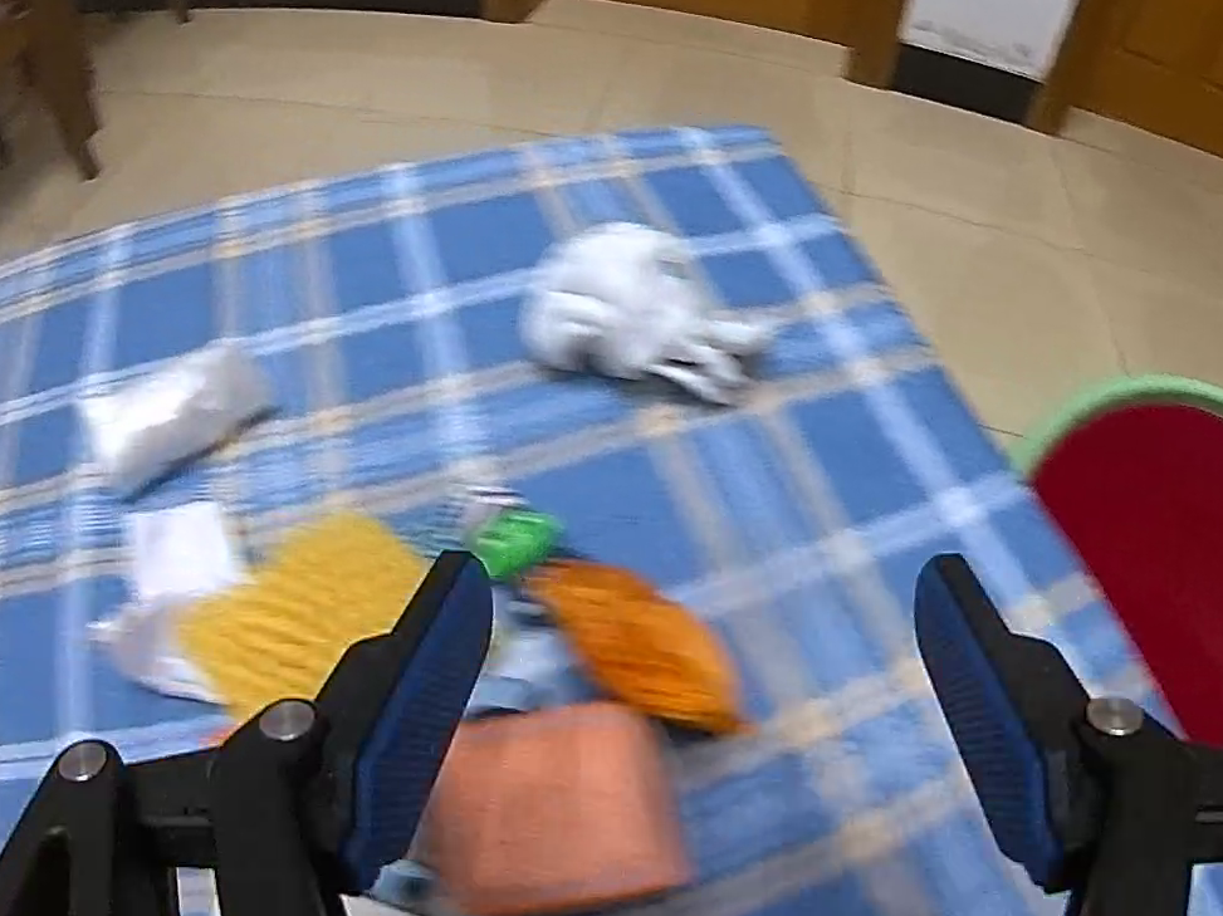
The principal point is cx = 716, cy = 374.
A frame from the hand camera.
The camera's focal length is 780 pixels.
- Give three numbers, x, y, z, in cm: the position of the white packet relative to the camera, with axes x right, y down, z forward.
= (-18.3, 1.9, 21.5)
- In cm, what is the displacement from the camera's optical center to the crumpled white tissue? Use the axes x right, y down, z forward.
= (-3.0, -1.8, 25.7)
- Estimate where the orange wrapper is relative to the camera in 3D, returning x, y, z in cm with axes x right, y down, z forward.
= (-1.6, 7.1, 18.8)
